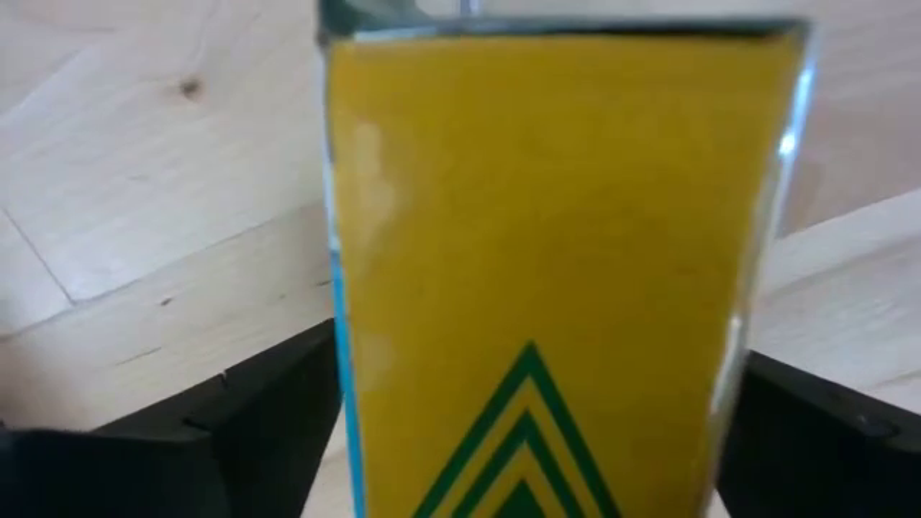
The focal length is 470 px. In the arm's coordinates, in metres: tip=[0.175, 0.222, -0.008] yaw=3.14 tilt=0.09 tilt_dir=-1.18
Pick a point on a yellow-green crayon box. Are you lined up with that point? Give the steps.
Yellow-green crayon box: at (561, 151)
Spot straight below the gripper: (507, 344)
Gap right in the image ≈ 0.004 m
Gap up in the image ≈ 0.045 m
Image right, in the arm's axes = (cos(yaw), sin(yaw)) = (cos(3.14), sin(3.14)) = (-1.000, 0.002)
Image up, in the arm's axes = (-sin(yaw), cos(yaw)) = (-0.002, -1.000)
Move = gap right × image right + gap up × image up = 0.004 × (-1.000, 0.002) + 0.045 × (-0.002, -1.000) = (-0.004, -0.045) m
Target = tip + move = (0.175, 0.222) + (-0.004, -0.045) = (0.171, 0.177) m
Length of the move = √((-0.004)² + (-0.045)²) = 0.045 m
Lined up (within 0.02 m)? 0.045 ≥ 0.02, so no
